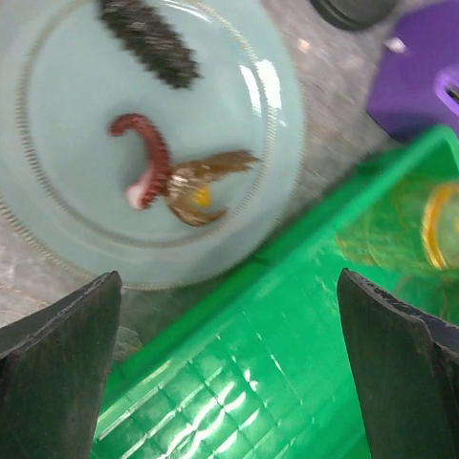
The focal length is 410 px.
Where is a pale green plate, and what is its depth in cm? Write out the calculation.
Pixel: (52, 78)
Endpoints: (131, 54), (131, 286)
Size in pixels = 286 − 54 = 232 px
Physical size ≈ 15.2 cm
Depth = focal length × physical size / size in pixels = 410 × 15.2 / 232 = 26.9 cm
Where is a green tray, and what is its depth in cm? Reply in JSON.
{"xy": [235, 389], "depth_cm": 32.7}
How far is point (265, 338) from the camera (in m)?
0.34
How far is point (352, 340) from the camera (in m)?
0.13
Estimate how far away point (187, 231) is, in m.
0.30
